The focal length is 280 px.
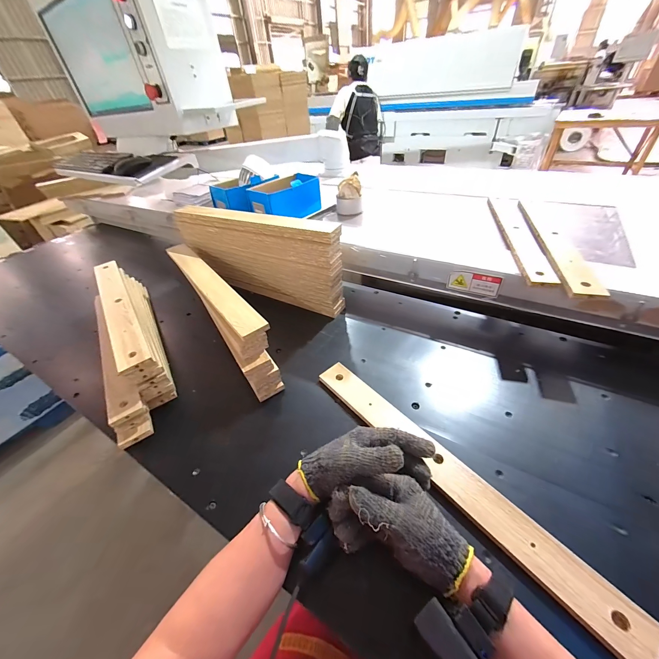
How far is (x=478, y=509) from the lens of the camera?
0.358 m

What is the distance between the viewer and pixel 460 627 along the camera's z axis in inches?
9.90

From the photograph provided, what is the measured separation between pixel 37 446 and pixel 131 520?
0.845m

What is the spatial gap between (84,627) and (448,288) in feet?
5.667

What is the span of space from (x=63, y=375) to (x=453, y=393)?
31.83 inches

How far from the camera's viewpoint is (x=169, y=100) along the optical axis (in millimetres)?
876

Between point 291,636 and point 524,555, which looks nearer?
point 524,555

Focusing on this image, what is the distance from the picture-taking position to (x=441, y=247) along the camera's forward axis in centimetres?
74.5

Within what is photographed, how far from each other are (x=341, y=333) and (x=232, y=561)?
0.436 m

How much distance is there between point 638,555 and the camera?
1.077 feet

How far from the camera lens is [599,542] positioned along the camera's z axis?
0.341 meters

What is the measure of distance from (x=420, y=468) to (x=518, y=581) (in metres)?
0.151

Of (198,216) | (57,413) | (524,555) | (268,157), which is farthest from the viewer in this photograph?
(57,413)

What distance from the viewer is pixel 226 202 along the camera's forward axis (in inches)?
34.35

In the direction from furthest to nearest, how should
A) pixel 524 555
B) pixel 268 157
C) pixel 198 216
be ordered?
pixel 268 157
pixel 198 216
pixel 524 555

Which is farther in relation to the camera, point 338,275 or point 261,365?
point 338,275

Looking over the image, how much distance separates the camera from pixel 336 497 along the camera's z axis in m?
0.326

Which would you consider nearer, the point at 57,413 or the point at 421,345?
the point at 421,345

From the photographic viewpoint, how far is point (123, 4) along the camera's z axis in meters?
0.756

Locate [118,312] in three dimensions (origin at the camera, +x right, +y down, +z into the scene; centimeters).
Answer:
(-43.4, -3.5, 58.4)

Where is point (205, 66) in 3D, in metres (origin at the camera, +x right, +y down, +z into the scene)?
(-0.401, -0.851, 0.917)

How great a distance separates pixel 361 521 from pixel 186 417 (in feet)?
1.303

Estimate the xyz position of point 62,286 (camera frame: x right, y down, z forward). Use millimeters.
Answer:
(-974, -157, 1035)
